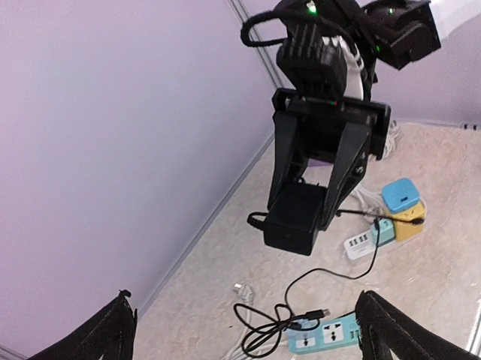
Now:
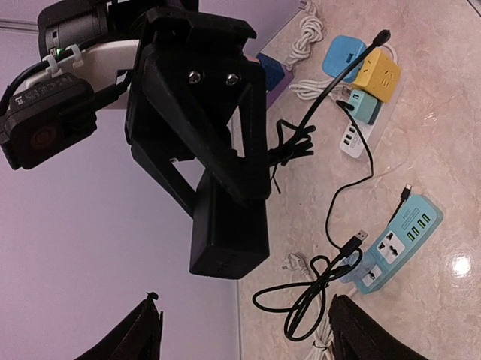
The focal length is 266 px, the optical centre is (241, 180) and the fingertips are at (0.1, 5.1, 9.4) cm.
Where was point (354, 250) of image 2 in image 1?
[315, 319]
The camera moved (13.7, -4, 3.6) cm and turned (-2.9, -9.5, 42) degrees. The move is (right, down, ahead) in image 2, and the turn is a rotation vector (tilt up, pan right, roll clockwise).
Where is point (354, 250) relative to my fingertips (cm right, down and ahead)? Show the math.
Match in image 1: (315, 319)
Lens distortion: too large to triangulate
Estimated depth: about 31.4 cm
Right of the camera: about 14.6 cm
Down from the camera: about 9.1 cm
Offset = (right, down, depth) - fingertips = (14.6, 9.1, 31.4) - (0.1, 5.1, 9.4) = (14.5, 4.0, 22.0) cm
Would closing now pinch that exact spot? no
